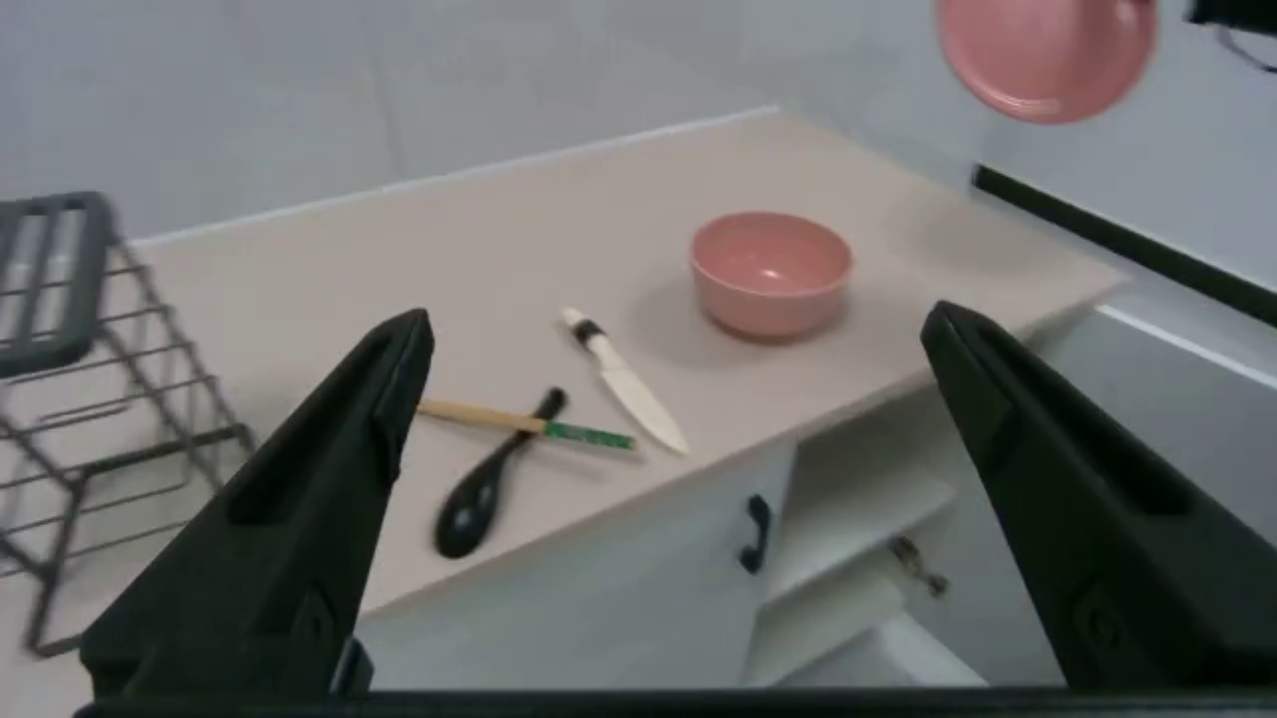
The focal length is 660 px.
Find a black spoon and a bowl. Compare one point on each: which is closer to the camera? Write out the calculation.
Black spoon: pixel (467, 511), depth ≈ 43.2 cm
Bowl: pixel (769, 258), depth ≈ 65.4 cm
Compare the depths: 43.2 < 65.4
Closer to the camera: black spoon
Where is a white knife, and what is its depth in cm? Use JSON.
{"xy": [623, 381], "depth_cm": 54.9}
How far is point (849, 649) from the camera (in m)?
1.113
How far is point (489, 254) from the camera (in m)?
0.728
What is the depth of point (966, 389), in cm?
11.5
